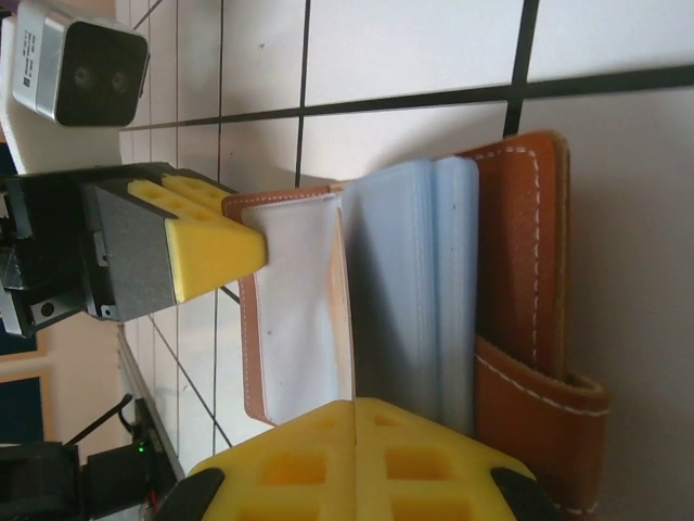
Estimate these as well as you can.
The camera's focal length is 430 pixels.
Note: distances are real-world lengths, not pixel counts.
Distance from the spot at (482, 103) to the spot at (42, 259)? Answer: approx. 6.9in
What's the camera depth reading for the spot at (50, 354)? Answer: approx. 25.9in
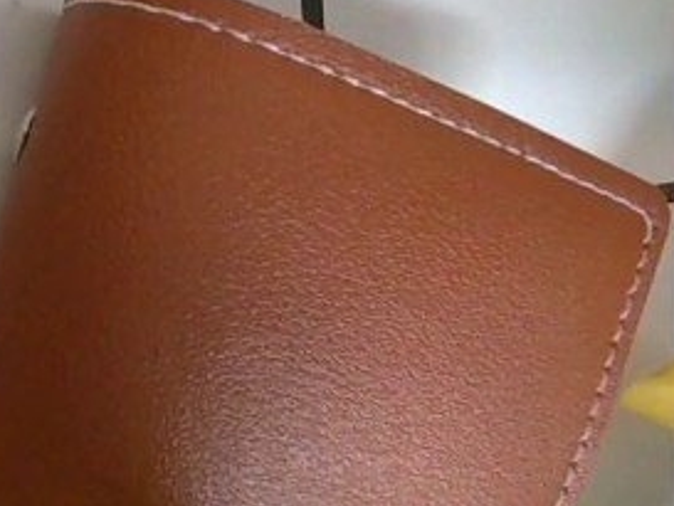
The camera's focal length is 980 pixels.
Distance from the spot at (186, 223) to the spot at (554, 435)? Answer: approx. 1.9in
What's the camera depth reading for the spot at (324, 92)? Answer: approx. 3.7in
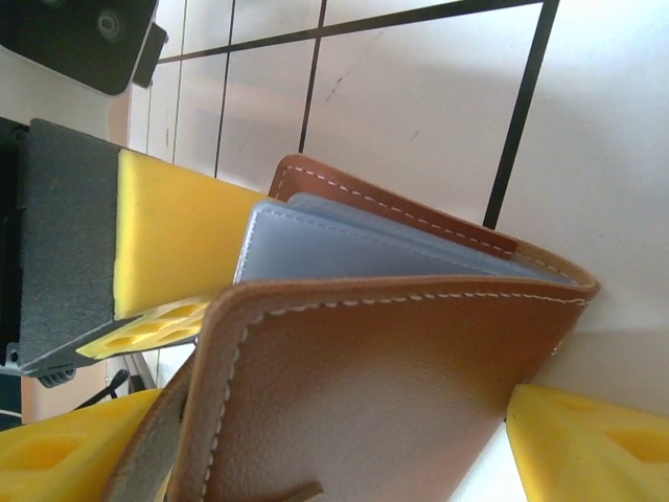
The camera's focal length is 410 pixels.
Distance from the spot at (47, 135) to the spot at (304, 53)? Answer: approx. 4.6in
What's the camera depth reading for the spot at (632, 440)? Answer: approx. 2.7in
